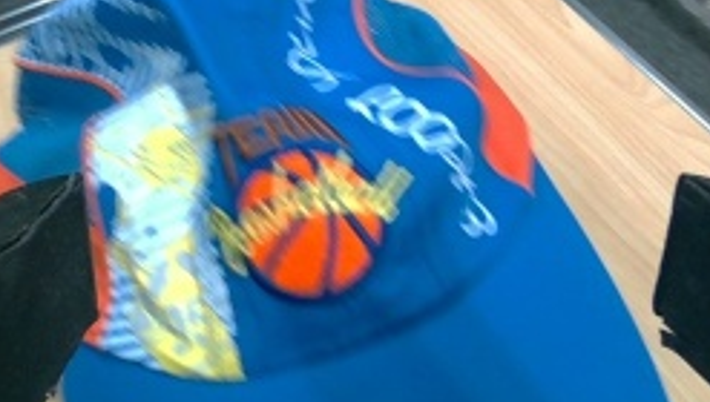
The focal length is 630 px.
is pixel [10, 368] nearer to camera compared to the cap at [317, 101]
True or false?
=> True
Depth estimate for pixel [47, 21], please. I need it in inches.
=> About 7 in from the camera.
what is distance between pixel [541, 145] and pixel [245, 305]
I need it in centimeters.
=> Straight line: 37 cm.
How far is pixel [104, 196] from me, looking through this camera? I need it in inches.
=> Roughly 6 in from the viewpoint.
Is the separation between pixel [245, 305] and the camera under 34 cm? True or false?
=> True
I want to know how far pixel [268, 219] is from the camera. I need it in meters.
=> The camera is 0.13 m from pixel [268, 219].
